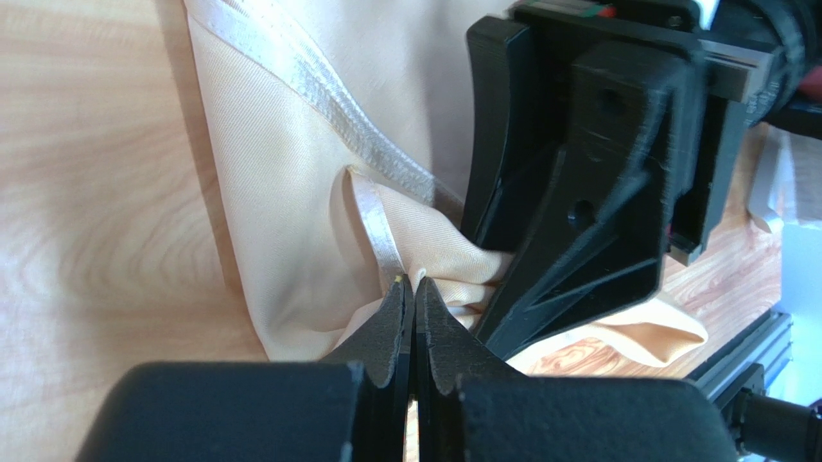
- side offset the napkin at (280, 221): left by 0.046 m
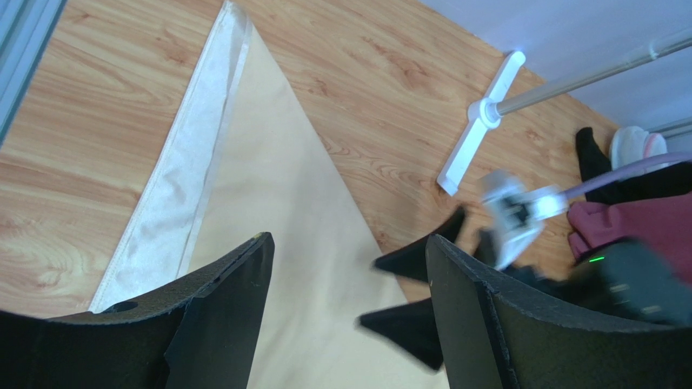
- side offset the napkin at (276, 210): left by 0.091 m
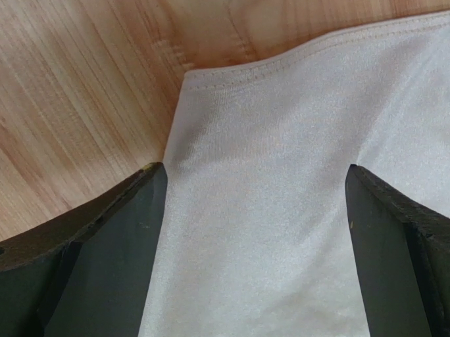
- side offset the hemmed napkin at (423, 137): right by 0.086 m
